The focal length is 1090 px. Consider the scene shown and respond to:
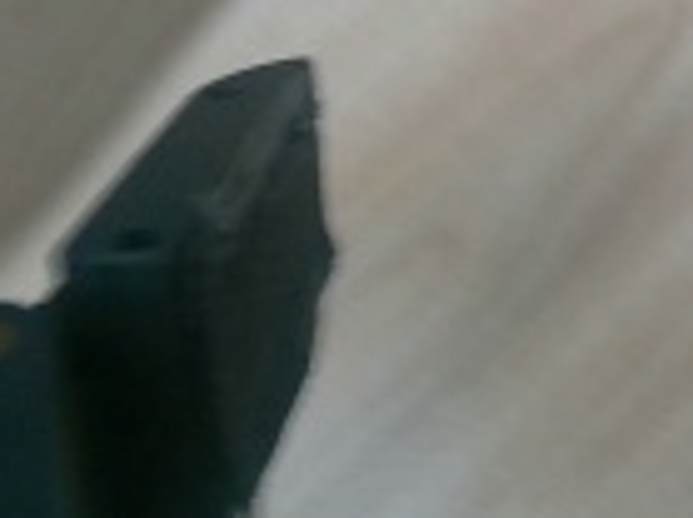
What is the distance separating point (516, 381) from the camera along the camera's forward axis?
0.16 m

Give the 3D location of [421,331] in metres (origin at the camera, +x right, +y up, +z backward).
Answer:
(0.012, -0.011, -0.164)

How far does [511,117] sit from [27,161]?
0.232 ft

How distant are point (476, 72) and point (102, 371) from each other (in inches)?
3.45

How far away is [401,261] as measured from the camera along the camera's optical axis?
0.16 metres

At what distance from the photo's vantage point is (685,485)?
163mm

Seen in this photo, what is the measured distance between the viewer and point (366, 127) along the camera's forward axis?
0.519ft

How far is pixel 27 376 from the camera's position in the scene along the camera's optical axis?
77mm

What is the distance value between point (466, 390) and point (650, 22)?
6.1cm

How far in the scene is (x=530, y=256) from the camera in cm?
15.8

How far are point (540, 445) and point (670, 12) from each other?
0.223ft

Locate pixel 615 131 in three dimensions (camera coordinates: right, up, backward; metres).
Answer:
(0.039, 0.018, -0.152)

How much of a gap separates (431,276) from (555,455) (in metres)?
0.03

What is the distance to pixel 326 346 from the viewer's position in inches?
6.57

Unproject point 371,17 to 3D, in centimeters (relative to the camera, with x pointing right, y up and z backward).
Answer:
(0.4, 3.5, -15.4)

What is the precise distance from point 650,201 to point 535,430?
0.04 metres

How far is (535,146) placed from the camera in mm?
154

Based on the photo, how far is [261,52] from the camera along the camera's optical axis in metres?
0.16
